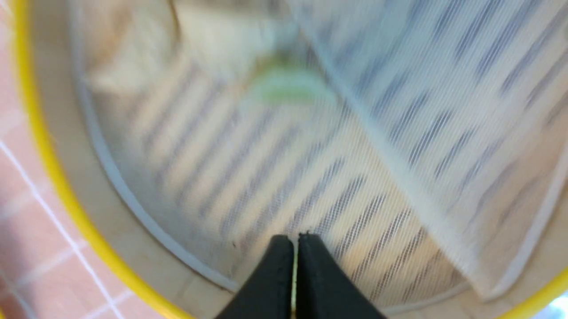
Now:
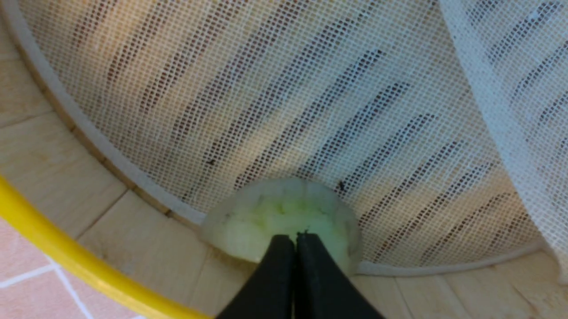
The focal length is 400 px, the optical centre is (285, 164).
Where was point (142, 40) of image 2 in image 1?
[192, 180]
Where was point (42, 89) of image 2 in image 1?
[136, 220]
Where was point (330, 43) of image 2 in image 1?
[304, 161]
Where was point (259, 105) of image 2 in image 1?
[268, 205]
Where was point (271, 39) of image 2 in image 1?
[268, 165]
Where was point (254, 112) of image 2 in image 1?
[265, 210]
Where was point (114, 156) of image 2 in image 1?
[182, 254]
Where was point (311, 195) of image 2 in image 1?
hidden
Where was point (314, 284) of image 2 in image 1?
on the gripper
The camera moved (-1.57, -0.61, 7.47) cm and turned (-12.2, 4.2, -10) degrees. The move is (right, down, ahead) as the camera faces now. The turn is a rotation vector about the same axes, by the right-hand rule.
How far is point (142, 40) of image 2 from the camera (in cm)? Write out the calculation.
In image 1: (192, 180)
Lens distortion: small
Corrected for the turn = (192, 180) rotated by (12.2, -4.2, 10) degrees = (165, 74)
Shift in y = 74 - 40 = 34 px
Pixels from centre = 74 - 164 = -90 px
Depth = (focal length * move down - pixels from centre * move ahead) / shift = (400 * (-0.61) - (-90) * 7.47) / 34 = (-244 - (-672.3)) / 34 = 428.3 / 34 = 12.6 cm
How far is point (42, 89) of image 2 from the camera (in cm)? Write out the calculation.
In image 1: (136, 220)
Lens distortion: small
Corrected for the turn = (136, 220) rotated by (12.2, -4.2, 10) degrees = (101, 105)
Shift in x = 101 - 42 = 59 px
Pixels from centre = 101 - 285 = -184 px
Depth = (focal length * move right - pixels from centre * move ahead) / shift = (400 * (-1.57) - (-184) * 7.47) / 59 = (-628 - (-1374.48)) / 59 = 746.48 / 59 = 12.7 cm
